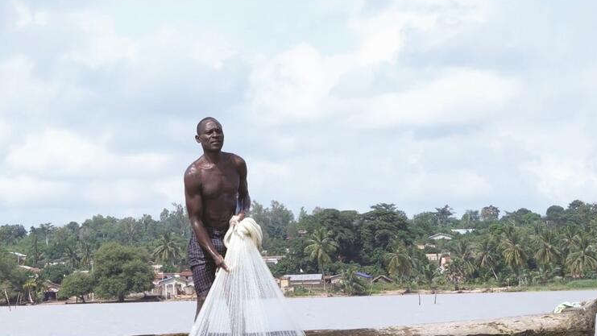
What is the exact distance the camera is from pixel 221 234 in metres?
9.62

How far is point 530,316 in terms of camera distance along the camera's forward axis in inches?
413

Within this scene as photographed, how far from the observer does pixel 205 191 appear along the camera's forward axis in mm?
9487

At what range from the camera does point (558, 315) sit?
33.9 feet

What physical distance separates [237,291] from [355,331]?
162cm

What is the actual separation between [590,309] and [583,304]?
0.10 m

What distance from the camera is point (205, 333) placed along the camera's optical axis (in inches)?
363

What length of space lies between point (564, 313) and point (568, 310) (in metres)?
0.07

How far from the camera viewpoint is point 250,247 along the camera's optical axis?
9239mm

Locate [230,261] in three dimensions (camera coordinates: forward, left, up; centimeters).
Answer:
(920, 63, -87)

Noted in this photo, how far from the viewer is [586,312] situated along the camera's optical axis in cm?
1036

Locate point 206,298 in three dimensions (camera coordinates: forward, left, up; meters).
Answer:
(9.35, 0.87, -1.23)

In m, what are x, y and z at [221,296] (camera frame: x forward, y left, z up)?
(9.12, 0.71, -1.19)

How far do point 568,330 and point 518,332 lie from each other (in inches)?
20.9

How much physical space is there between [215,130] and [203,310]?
5.54 ft

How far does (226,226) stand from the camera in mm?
9607

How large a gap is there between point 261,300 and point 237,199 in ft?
3.85

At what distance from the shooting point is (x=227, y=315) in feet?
30.0
